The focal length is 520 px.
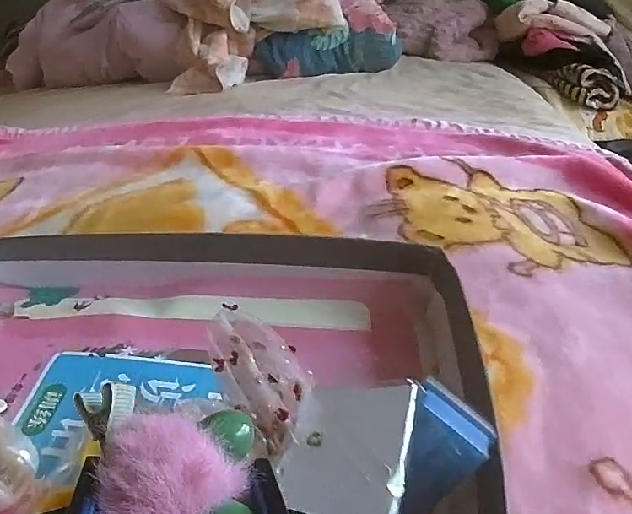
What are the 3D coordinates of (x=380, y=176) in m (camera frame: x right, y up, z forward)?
(0.063, 0.076, 0.489)

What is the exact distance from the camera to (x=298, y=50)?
3.539 ft

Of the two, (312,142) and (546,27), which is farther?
(546,27)

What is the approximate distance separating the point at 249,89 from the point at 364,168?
1.857 ft

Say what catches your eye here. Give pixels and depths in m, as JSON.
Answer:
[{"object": "pink pompom clip", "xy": [160, 496], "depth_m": 0.089}]

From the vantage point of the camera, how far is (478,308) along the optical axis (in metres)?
0.302

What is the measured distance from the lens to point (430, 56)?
1.444 metres

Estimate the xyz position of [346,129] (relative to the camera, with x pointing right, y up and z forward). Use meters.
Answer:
(0.043, 0.158, 0.637)

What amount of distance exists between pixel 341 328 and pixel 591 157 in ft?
1.477

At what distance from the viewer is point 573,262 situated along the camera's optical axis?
361mm

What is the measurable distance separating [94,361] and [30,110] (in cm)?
104.6

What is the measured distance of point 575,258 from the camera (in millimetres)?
368

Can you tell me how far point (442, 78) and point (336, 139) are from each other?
65.2 cm

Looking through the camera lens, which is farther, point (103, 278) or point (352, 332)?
point (103, 278)

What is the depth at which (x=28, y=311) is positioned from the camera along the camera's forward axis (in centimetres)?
29.0

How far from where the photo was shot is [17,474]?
0.159 m

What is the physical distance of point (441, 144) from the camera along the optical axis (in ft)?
2.008

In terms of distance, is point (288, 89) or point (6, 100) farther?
point (6, 100)
